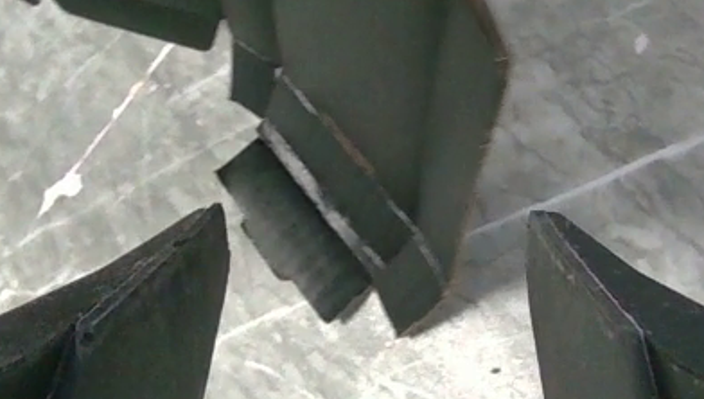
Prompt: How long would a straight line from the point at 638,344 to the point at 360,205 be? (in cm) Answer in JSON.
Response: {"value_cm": 18.3}

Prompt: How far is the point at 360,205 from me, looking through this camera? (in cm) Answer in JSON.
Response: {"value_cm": 26.1}

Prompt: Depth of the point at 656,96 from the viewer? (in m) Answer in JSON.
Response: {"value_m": 0.220}

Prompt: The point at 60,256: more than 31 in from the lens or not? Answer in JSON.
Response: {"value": false}

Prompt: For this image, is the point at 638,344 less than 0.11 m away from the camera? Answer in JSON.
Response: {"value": true}

